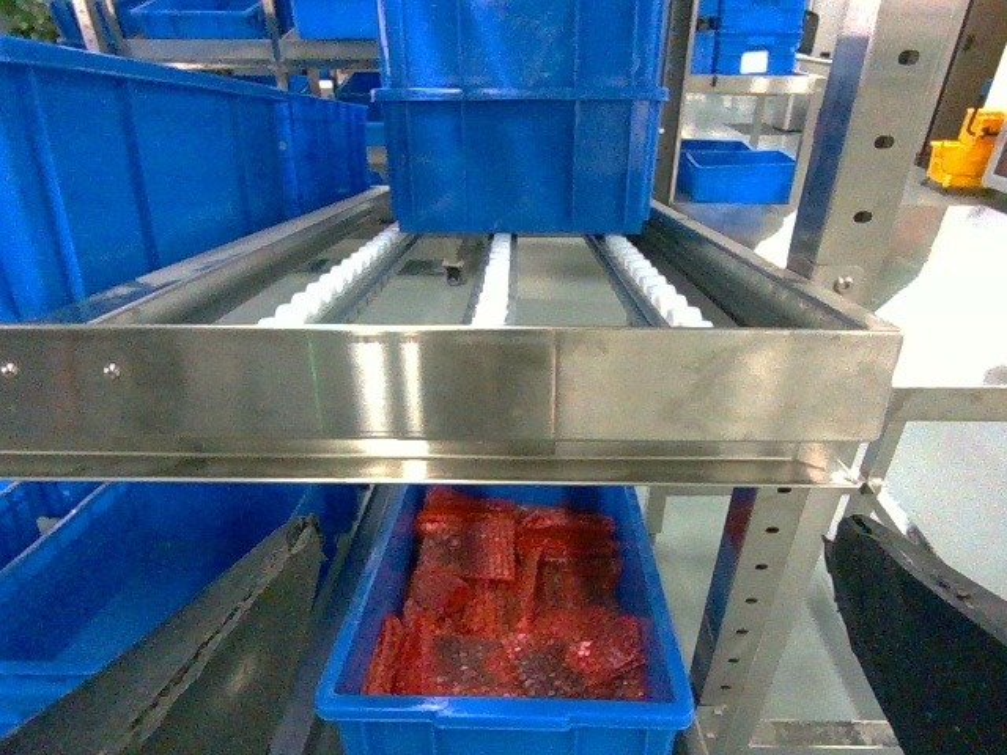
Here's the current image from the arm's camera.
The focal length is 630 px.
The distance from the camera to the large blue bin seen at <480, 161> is 77.6 centimeters.
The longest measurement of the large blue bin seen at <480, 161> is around 32.5 centimeters.
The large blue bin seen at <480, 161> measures 16.2 centimeters across.
